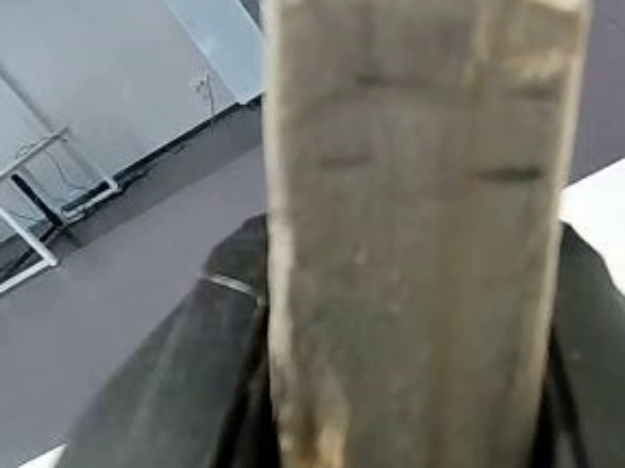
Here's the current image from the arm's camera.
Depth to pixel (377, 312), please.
60 mm
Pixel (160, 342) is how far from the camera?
67 mm
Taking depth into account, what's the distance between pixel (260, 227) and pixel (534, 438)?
37 mm
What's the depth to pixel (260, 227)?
78 mm
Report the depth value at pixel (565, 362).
61 mm
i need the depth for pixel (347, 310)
61 mm
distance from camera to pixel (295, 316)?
62 mm
